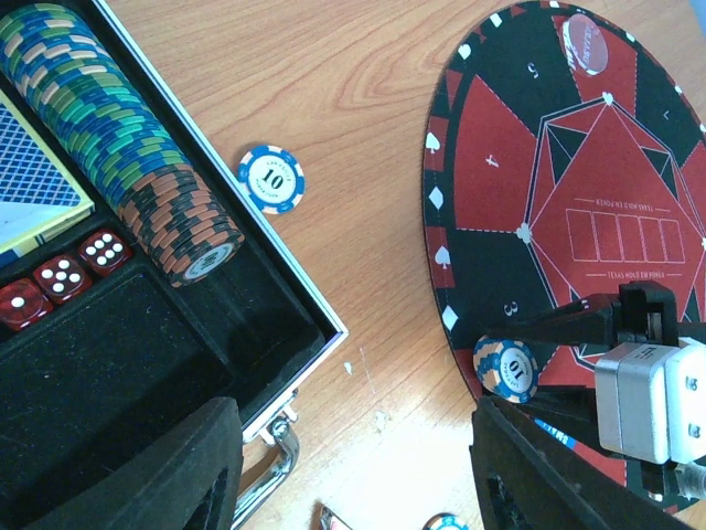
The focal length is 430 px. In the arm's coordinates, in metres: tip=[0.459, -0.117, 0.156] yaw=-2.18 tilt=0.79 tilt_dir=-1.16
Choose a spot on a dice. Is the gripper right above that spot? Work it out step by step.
Dice: at (104, 251)
Spot straight below the gripper: (239, 394)
Offset right in the picture ≈ -0.059 m
Offset up in the picture ≈ 0.060 m
Picture right, in the arm's axes = (cos(yaw), sin(yaw)) = (cos(-2.18), sin(-2.18)) = (-0.572, -0.820)
Picture up, in the arm's axes = (-sin(yaw), cos(yaw)) = (0.820, -0.572)
Move = offset right · picture right + offset up · picture up = -0.059 · (-0.572, -0.820) + 0.060 · (0.820, -0.572) = (0.083, 0.014) m
Target = tip + move = (0.459, -0.117) + (0.083, 0.014) = (0.542, -0.103) m
Length of the move = √(0.083² + 0.014²) = 0.084 m
Lined up (within 0.02 m)? 0.084 ≥ 0.02, so no
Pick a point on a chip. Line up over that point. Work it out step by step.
Chip: at (270, 176)
Spot straight below the gripper: (239, 394)
Offset right in the picture ≈ 0.019 m
Offset up in the picture ≈ 0.118 m
Picture right, in the arm's axes = (cos(yaw), sin(yaw)) = (cos(-2.18), sin(-2.18)) = (-0.572, -0.820)
Picture up, in the arm's axes = (-sin(yaw), cos(yaw)) = (0.820, -0.572)
Move = offset right · picture right + offset up · picture up = 0.019 · (-0.572, -0.820) + 0.118 · (0.820, -0.572) = (0.086, -0.083) m
Target = tip + move = (0.459, -0.117) + (0.086, -0.083) = (0.545, -0.200) m
Length of the move = √(0.086² + (-0.083)²) = 0.120 m
Lined up before moving (within 0.02 m)? 0.120 ≥ 0.02, so no
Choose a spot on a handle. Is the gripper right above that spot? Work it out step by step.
Handle: at (254, 497)
Spot straight below the gripper: (239, 394)
Offset right in the picture ≈ 0.017 m
Offset up in the picture ≈ -0.052 m
Picture right, in the arm's axes = (cos(yaw), sin(yaw)) = (cos(-2.18), sin(-2.18)) = (-0.572, -0.820)
Picture up, in the arm's axes = (-sin(yaw), cos(yaw)) = (0.820, -0.572)
Move = offset right · picture right + offset up · picture up = 0.017 · (-0.572, -0.820) + (-0.052) · (0.820, -0.572) = (-0.052, 0.016) m
Target = tip + move = (0.459, -0.117) + (-0.052, 0.016) = (0.407, -0.101) m
Length of the move = √((-0.052)² + 0.016²) = 0.054 m
Lined up (within 0.02 m)? 0.054 ≥ 0.02, so no
